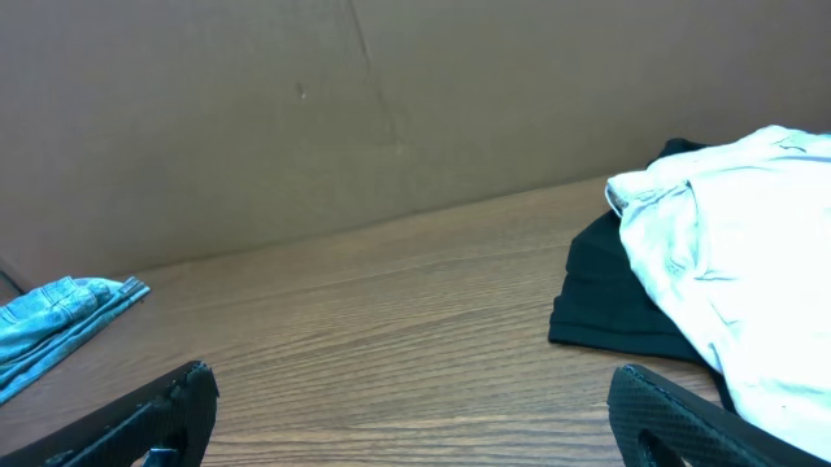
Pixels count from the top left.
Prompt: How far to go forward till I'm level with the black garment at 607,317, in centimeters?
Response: 20.8 cm

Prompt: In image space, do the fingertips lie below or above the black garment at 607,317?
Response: below

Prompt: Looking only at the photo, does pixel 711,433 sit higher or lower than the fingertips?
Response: lower

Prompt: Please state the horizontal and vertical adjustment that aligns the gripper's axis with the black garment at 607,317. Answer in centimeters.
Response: 15.5 cm right / 13.1 cm down

